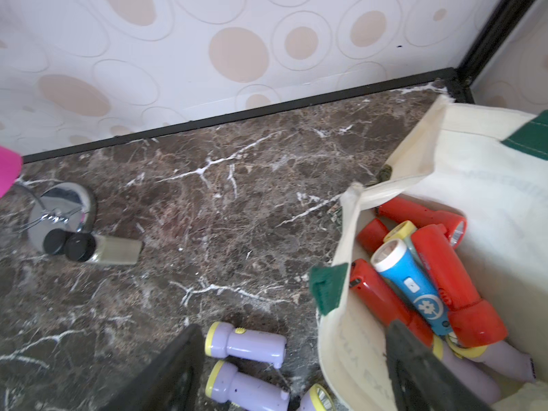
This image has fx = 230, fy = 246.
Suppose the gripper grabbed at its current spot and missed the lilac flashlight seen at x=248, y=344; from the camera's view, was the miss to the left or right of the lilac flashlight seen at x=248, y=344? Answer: Right.
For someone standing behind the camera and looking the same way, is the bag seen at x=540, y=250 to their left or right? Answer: Right.
